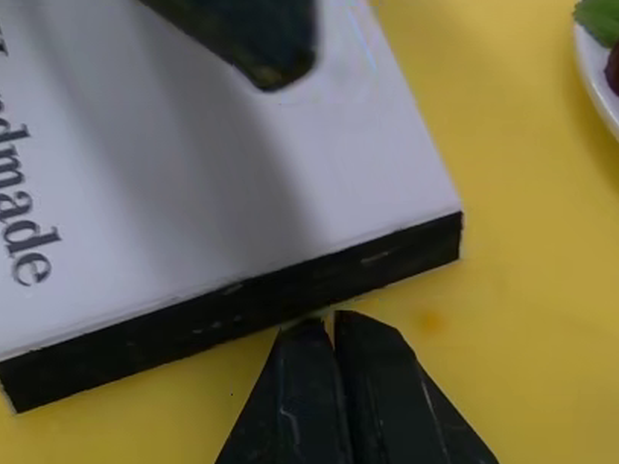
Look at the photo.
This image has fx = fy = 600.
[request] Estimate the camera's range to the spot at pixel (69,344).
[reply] Around 8.5 centimetres.
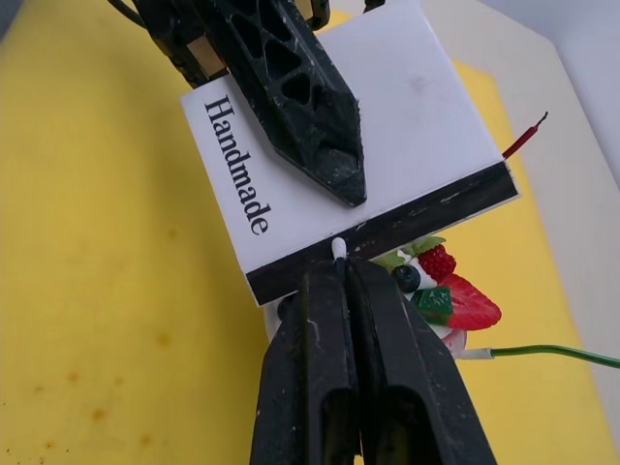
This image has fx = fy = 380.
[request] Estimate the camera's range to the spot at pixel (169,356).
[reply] Around 19.0 centimetres.
